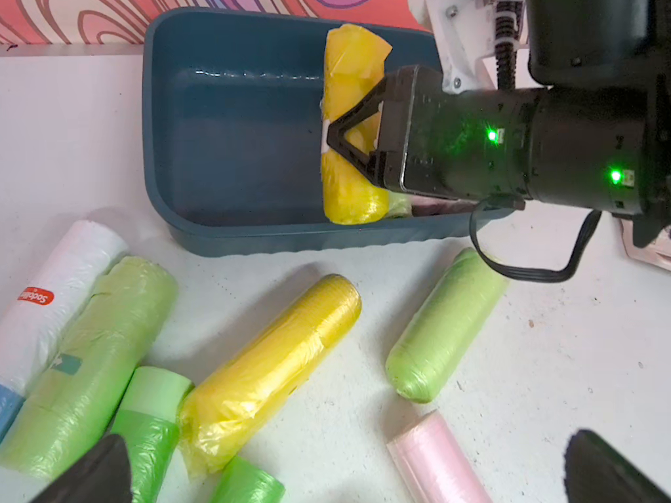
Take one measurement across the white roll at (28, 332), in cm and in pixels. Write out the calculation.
Physical size ≈ 3.9 cm
Edge pixels: (3, 316), (54, 349)
Size in pixels = sqrt((54 - 3)^2 + (349 - 316)^2) = 61 px
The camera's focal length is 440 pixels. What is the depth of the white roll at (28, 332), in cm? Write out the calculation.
Depth = focal length * physical size / size in pixels = 440 * 3.9 / 61 = 28.1 cm
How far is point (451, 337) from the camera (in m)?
0.364
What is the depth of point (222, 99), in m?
0.479
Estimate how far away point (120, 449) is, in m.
0.094
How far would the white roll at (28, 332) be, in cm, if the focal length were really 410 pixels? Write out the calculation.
Depth = focal length * physical size / size in pixels = 410 * 3.9 / 61 = 26.2 cm
